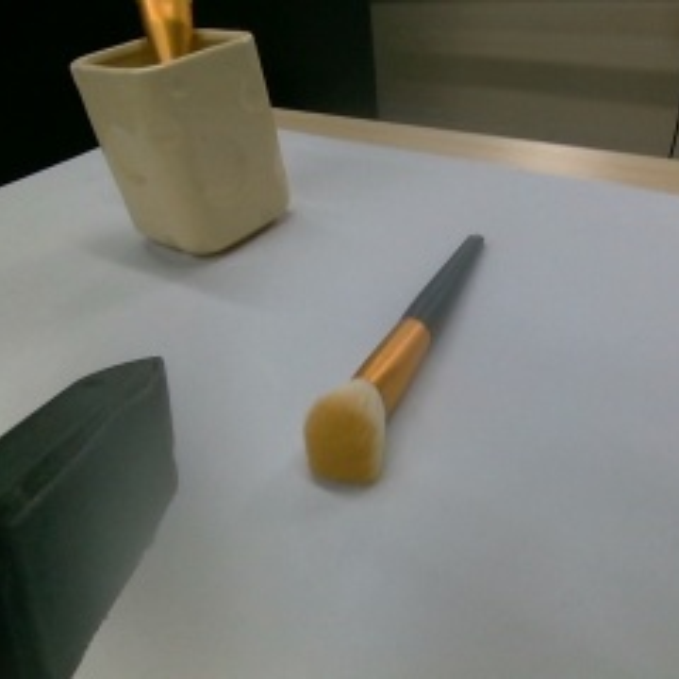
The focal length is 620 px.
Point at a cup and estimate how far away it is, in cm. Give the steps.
Pixel: (179, 114)
Endpoints: (164, 62), (218, 249)
Size in pixels = sqrt((218 - 164)**2 + (249 - 62)**2) = 195 px
Physical size ~ 10.2 cm
Depth = focal length * physical size / size in pixels = 620 * 10.2 / 195 = 32.4 cm
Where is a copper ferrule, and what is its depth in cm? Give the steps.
Pixel: (389, 369)
Endpoints: (378, 345), (415, 375)
Size in pixels = sqrt((415 - 378)**2 + (375 - 345)**2) = 48 px
Physical size ~ 1.9 cm
Depth = focal length * physical size / size in pixels = 620 * 1.9 / 48 = 24.5 cm
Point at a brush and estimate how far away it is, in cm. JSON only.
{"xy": [352, 411], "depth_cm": 20.8}
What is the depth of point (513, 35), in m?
1.424
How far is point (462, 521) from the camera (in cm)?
19.7
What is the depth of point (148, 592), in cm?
19.0
